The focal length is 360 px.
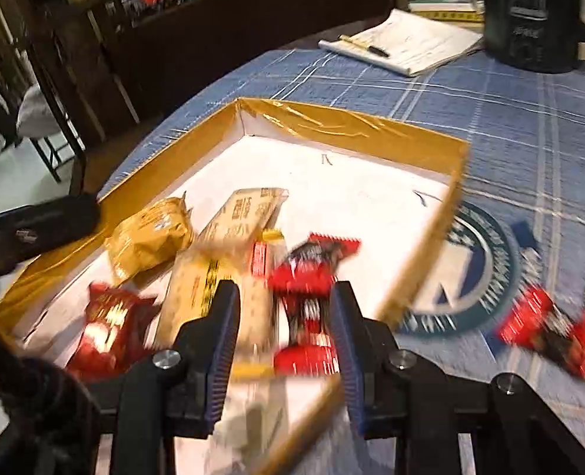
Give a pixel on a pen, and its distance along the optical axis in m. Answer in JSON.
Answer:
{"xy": [378, 50], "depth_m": 0.437}

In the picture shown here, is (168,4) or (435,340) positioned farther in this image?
(168,4)

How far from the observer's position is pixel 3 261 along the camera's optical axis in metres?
0.081

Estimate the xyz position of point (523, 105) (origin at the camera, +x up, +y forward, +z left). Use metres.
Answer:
(0.131, 0.306, -0.245)

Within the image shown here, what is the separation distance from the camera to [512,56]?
36.0 cm

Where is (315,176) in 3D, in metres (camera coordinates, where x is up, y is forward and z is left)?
(0.049, 0.288, -0.019)

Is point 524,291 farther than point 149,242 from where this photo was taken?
No

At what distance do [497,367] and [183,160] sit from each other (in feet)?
0.945

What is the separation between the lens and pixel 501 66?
1.224 ft

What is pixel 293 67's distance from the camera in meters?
0.469

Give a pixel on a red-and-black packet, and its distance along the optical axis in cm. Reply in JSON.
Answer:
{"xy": [309, 288], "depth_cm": 19.1}

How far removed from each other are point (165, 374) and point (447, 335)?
15.5cm

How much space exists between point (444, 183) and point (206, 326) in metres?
0.215

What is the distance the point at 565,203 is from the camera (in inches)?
8.39

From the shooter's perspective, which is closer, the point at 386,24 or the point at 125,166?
the point at 125,166

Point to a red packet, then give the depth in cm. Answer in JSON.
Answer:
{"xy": [554, 329], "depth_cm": 14.7}

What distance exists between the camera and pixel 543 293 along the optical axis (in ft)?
0.545

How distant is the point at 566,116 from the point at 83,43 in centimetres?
127.4

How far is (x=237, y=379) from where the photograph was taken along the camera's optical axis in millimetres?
176

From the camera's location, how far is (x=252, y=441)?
158 millimetres
